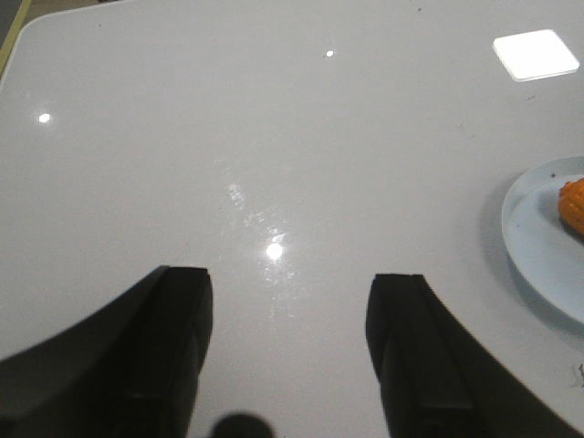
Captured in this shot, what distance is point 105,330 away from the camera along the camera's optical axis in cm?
8.3

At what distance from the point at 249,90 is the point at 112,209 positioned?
0.226 m

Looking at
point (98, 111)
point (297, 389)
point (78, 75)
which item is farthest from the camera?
point (78, 75)

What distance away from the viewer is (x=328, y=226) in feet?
1.470

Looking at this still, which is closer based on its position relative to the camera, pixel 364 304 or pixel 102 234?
pixel 364 304

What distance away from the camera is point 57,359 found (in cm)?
7.3

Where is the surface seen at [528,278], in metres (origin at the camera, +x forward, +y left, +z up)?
(0.376, -0.197, -0.067)

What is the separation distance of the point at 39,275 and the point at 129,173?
0.463ft

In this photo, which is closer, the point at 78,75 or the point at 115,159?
the point at 115,159

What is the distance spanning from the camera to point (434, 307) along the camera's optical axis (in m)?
0.099

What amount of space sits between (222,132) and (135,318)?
469 mm

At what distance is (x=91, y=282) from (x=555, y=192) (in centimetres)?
46.1

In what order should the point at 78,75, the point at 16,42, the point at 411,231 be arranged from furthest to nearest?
1. the point at 16,42
2. the point at 78,75
3. the point at 411,231

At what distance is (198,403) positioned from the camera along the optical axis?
0.367 meters

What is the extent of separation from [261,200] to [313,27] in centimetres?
30.5

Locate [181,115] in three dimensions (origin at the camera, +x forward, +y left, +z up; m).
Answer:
(0.571, 0.142, 0.106)

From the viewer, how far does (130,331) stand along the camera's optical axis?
8.6 cm

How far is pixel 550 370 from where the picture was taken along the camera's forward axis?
34.9 cm

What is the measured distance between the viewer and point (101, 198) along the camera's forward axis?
0.507 metres

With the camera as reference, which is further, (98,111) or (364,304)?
(98,111)

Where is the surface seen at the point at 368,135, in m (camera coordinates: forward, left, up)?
(0.513, -0.086, 0.073)

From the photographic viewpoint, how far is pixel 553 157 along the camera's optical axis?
464 mm

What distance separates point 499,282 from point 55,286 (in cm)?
42.0
